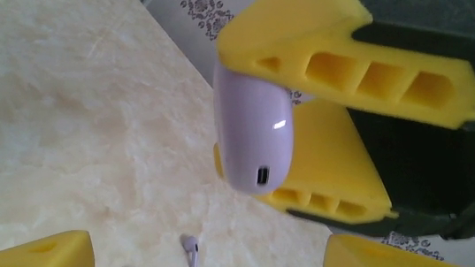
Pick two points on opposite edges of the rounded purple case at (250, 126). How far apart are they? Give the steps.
True size ≈ 2.2 cm
Edge pixels: (216, 127), (293, 125)
Size in the image = √((293 - 216)² + (127 - 125)²) = 77 px
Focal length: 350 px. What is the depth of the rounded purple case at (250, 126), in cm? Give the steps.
Distance from the camera = focal length · true size / size in the image = 350 · 2.2 / 77 = 10.0 cm
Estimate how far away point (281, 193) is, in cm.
12.8
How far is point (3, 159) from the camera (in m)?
0.281
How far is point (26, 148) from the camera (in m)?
0.303
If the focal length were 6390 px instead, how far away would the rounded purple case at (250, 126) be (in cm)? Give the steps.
Distance from the camera = focal length · true size / size in the image = 6390 · 2.2 / 77 = 182.6 cm
